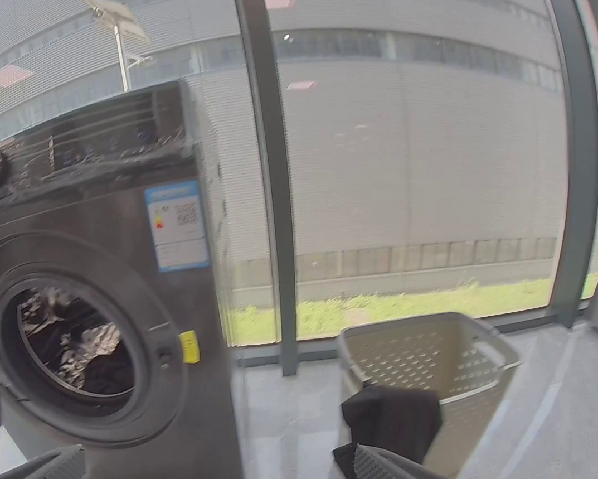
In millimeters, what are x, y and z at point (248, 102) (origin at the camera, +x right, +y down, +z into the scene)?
(-143, -446, 917)

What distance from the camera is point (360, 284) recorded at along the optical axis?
1111 millimetres

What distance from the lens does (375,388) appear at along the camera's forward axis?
1.514ft

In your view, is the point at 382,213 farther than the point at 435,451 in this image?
Yes

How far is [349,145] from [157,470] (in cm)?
105.3

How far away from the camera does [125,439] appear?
0.40m

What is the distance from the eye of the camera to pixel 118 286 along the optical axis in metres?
0.35

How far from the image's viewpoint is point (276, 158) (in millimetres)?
853

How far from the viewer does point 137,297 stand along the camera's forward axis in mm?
356

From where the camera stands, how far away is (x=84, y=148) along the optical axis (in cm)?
29.7

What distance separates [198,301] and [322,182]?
28.08 inches

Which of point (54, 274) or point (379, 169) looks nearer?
point (54, 274)

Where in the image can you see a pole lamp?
[117,20]

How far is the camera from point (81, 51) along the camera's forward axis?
76.6cm

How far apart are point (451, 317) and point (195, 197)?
708 millimetres

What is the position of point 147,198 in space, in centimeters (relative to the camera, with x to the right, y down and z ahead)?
(-18.3, -5.7, 33.0)

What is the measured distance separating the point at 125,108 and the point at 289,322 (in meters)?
0.82

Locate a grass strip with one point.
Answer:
[400,304]

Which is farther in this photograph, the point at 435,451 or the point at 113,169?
the point at 435,451

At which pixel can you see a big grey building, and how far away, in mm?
(414,154), 1028 mm
